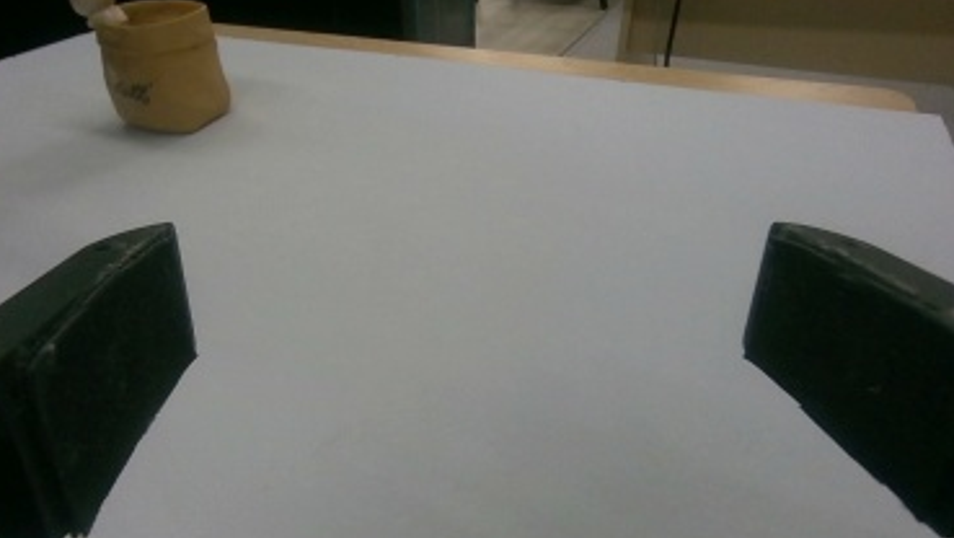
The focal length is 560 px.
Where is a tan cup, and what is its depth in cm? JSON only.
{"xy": [161, 58], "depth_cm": 37.2}
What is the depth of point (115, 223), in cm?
31.5
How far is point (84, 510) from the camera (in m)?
0.06
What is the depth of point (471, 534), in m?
0.16
